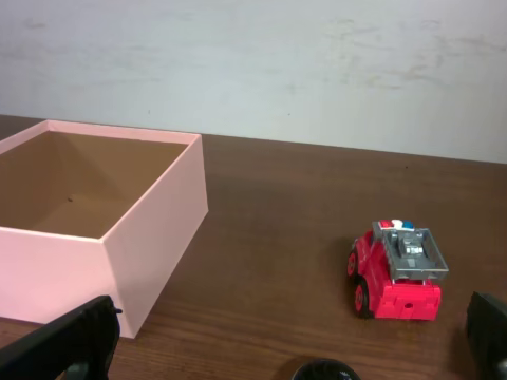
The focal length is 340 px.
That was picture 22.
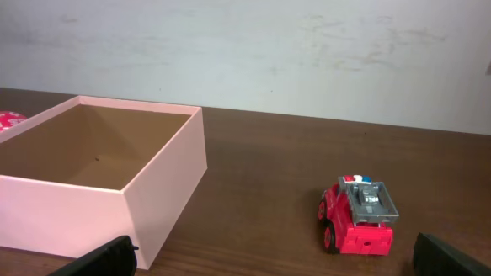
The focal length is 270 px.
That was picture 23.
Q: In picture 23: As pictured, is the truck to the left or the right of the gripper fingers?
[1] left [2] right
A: 2
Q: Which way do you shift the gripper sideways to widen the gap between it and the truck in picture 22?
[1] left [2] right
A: 1
